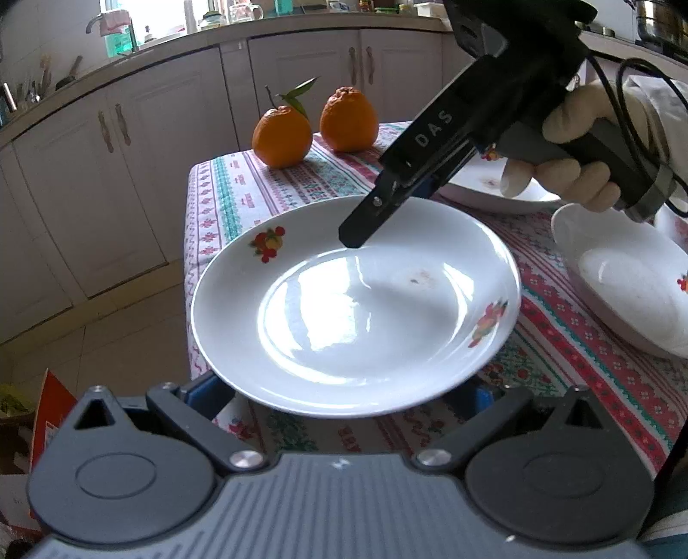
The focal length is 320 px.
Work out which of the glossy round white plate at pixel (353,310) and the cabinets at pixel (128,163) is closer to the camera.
the glossy round white plate
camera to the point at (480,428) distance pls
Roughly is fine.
about 7cm
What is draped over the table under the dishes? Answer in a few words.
A patterned tablecloth
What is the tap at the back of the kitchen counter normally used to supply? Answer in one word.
Water
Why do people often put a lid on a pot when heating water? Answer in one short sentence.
A lid keeps heat in so the water boils faster.
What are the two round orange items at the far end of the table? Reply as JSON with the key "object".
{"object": "orange fruits"}
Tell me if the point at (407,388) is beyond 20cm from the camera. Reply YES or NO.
NO
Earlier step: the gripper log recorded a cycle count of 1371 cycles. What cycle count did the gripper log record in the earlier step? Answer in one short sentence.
The gripper log recorded 1371 cycles.
